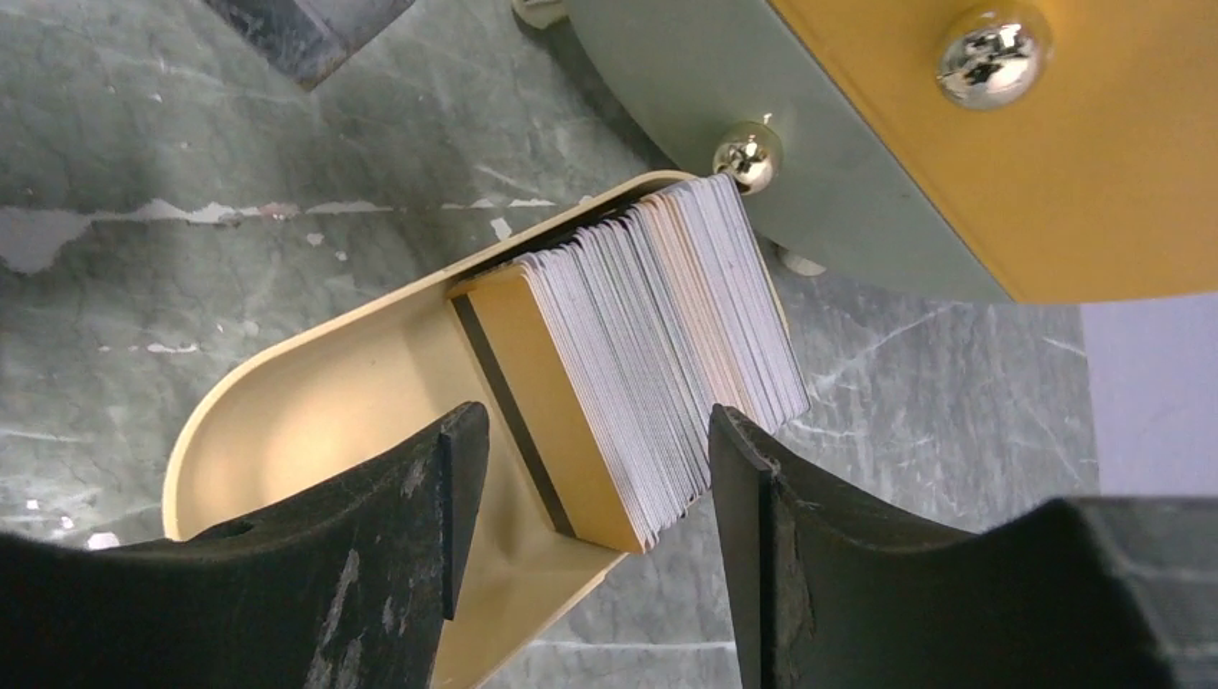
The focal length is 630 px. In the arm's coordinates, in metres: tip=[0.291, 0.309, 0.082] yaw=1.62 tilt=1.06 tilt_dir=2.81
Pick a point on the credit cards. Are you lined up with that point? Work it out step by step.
Credit cards: pixel (647, 338)
Spot straight below the gripper: (535, 414)
Gap right in the image ≈ 0.026 m
Gap up in the image ≈ 0.022 m
Image right, in the arm's axes = (cos(yaw), sin(yaw)) = (cos(1.62), sin(1.62)) = (-0.049, 0.999)
Image up, in the arm's axes = (-sin(yaw), cos(yaw)) = (-0.999, -0.049)
Move = gap right × image right + gap up × image up = 0.026 × (-0.049, 0.999) + 0.022 × (-0.999, -0.049) = (-0.023, 0.025) m
Target = tip + move = (0.291, 0.309) + (-0.023, 0.025) = (0.268, 0.334) m
Distance to move = √((-0.023)² + 0.025²) = 0.034 m
Lined up (within 0.02 m)? 0.034 ≥ 0.02, so no
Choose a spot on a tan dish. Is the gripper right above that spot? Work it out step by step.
Tan dish: pixel (316, 416)
Spot straight below the gripper: (535, 414)
Gap right in the image ≈ -0.052 m
Gap up in the image ≈ 0.000 m
Image right, in the arm's axes = (cos(yaw), sin(yaw)) = (cos(1.62), sin(1.62)) = (-0.049, 0.999)
Image up, in the arm's axes = (-sin(yaw), cos(yaw)) = (-0.999, -0.049)
Move = gap right × image right + gap up × image up = -0.052 × (-0.049, 0.999) + 0.000 × (-0.999, -0.049) = (0.003, -0.052) m
Target = tip + move = (0.291, 0.309) + (0.003, -0.052) = (0.294, 0.257) m
Distance to move = √(0.003² + (-0.052)²) = 0.052 m
Lined up (within 0.02 m)? 0.052 ≥ 0.02, so no
